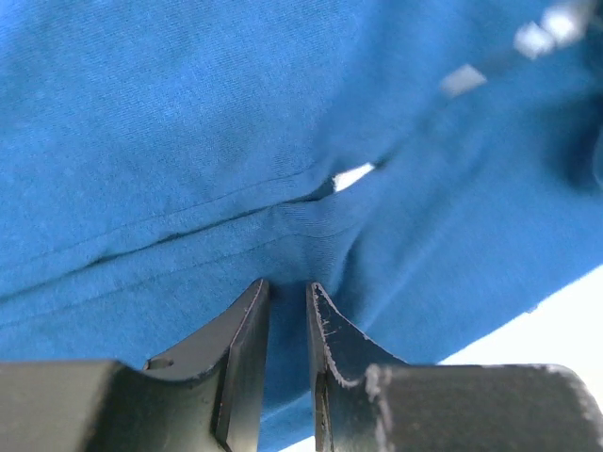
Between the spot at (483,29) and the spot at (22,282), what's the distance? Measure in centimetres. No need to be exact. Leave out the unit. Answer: 19
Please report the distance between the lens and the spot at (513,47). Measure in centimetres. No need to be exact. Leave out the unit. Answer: 13
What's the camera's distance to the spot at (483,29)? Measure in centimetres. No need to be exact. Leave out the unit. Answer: 13
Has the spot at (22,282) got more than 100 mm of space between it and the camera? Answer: yes
